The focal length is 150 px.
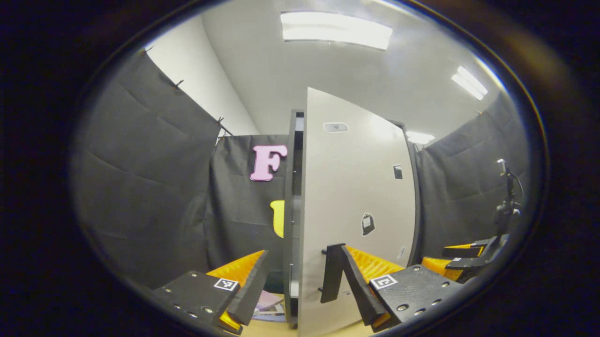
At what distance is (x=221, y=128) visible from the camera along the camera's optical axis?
133.9 centimetres

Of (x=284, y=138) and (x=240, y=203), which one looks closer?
(x=240, y=203)

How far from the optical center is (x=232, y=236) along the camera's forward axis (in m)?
0.846

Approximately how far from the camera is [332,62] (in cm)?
150.2

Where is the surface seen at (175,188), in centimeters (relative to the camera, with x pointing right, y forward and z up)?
(-76.4, 68.8, -12.8)

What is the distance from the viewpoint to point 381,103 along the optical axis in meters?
2.175

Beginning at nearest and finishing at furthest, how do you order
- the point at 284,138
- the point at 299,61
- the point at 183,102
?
1. the point at 183,102
2. the point at 284,138
3. the point at 299,61

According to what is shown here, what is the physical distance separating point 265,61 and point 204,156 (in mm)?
1671

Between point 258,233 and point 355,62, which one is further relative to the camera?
point 355,62

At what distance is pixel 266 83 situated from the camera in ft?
6.411

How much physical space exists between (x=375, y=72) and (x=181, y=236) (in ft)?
9.553

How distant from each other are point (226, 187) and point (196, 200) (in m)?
0.256

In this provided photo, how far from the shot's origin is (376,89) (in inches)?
73.45

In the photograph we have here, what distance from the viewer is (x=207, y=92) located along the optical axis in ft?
4.120

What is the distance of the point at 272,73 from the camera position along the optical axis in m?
1.754

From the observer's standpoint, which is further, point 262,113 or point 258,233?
point 262,113

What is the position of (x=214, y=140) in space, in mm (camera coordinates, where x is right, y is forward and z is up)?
(-792, 1225, 325)

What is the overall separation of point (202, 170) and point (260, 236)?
70.9 centimetres

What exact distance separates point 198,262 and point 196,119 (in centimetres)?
121.1

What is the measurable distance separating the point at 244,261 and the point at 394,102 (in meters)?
3.044

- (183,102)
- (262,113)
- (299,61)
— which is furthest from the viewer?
(262,113)

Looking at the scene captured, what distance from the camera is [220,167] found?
1110 mm

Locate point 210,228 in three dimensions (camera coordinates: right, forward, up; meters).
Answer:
(-0.624, 0.846, -0.458)
